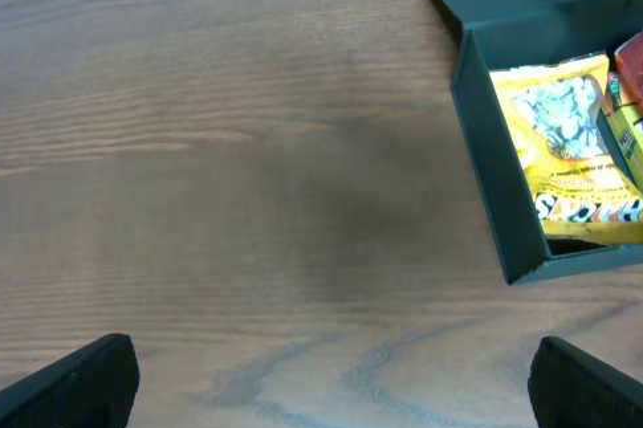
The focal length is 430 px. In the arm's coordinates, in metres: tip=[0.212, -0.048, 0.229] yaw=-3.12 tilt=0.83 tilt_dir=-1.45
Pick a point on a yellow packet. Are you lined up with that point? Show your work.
Yellow packet: pixel (593, 208)
Where the gripper would land if it went straight down: (363, 369)
Offset right in the picture ≈ 0.166 m
Offset up in the picture ≈ 0.107 m
Picture right, in the arm's axes = (cos(yaw), sin(yaw)) = (cos(-3.12), sin(-3.12)) = (-1.000, -0.022)
Picture up, in the arm's axes = (-sin(yaw), cos(yaw)) = (0.022, -1.000)
Move = offset right * picture right + offset up * picture up = 0.166 * (-1.000, -0.022) + 0.107 * (0.022, -1.000) = (-0.164, -0.111) m
Goal = tip + move = (0.212, -0.048) + (-0.164, -0.111) = (0.048, -0.159) m
Length of the move = sqrt((-0.164)^2 + (-0.111)^2) = 0.198 m
Lined up (within 0.02 m)? 0.198 >= 0.02, so no
